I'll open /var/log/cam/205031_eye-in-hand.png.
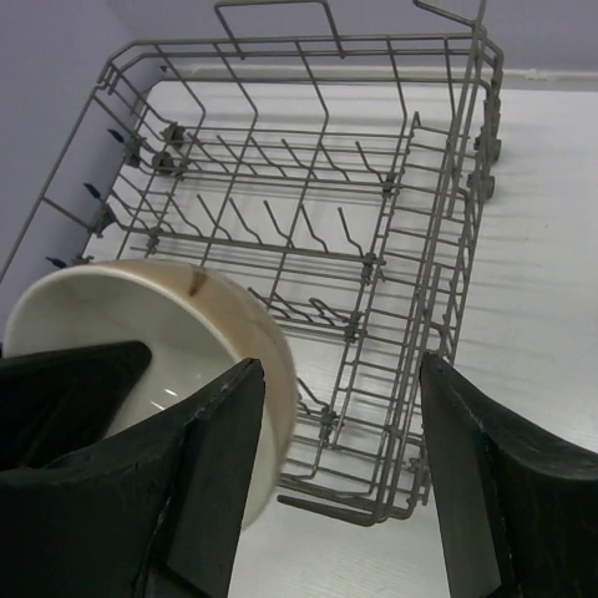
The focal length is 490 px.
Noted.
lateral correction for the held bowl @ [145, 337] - Left 93mm.
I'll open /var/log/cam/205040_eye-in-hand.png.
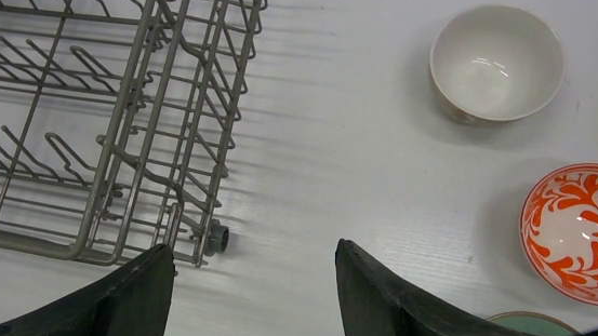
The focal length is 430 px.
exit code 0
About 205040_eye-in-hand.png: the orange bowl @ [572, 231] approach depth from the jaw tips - 136mm.
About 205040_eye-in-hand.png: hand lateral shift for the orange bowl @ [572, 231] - Right 276mm.
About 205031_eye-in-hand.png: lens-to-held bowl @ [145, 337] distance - 225mm.
